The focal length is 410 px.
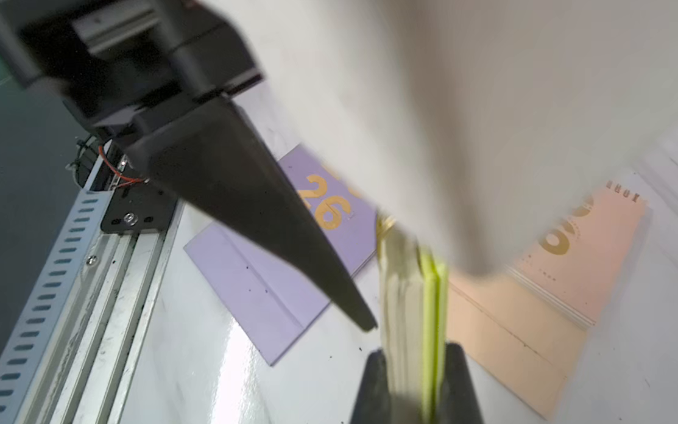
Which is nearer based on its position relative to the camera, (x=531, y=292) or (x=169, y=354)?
(x=531, y=292)

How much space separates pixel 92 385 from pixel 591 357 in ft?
1.393

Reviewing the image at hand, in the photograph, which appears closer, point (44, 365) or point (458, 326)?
point (458, 326)

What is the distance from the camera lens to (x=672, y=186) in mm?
381

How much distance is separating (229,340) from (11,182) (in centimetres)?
34.5

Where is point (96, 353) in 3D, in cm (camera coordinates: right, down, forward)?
(-21.0, 11.2, 42.5)

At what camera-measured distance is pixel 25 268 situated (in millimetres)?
483

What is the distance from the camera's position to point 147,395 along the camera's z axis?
398mm

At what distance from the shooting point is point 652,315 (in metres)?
0.336

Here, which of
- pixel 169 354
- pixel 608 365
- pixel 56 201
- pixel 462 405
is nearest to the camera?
pixel 462 405

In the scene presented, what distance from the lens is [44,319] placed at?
450 mm

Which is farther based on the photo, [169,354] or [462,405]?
[169,354]

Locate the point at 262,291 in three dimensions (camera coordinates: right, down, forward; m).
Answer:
(-0.068, 0.066, 0.416)

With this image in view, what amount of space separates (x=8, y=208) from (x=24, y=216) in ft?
0.089

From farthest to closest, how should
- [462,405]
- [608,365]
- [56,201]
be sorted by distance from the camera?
1. [56,201]
2. [608,365]
3. [462,405]

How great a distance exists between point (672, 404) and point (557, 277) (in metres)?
0.117

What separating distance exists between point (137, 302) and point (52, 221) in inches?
5.97

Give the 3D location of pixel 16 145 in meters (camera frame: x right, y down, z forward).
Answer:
(-0.395, -0.084, 0.572)

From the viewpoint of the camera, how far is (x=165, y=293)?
0.439 m

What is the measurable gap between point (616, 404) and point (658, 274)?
12.0 centimetres

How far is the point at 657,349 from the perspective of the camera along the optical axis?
12.75 inches

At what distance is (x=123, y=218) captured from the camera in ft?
1.581

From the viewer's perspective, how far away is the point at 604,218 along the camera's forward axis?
36.9 cm
